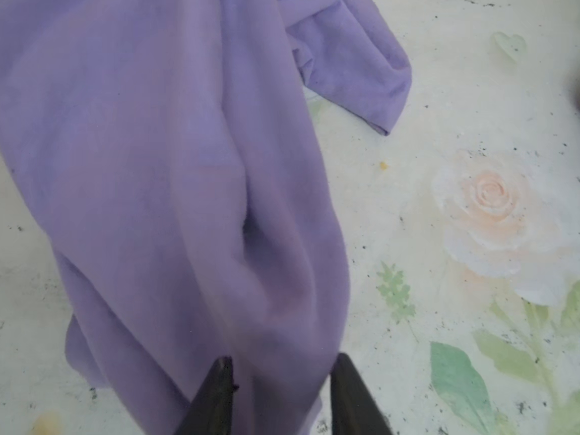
To line the gripper up with the lavender cloth at pixel (135,54), it needs to move three inches to the left.
Looking through the camera, the lavender cloth at pixel (135,54) is about six inches away.
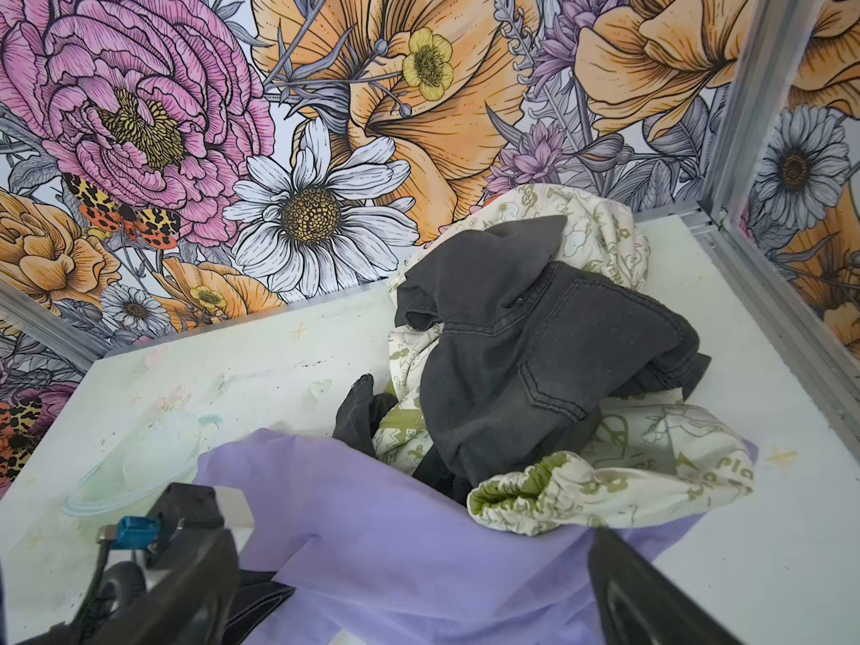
To line the gripper up with the dark grey garment at pixel (552,339), it needs to move five inches to the right.
Looking through the camera, the dark grey garment at pixel (552,339) is about twelve inches away.
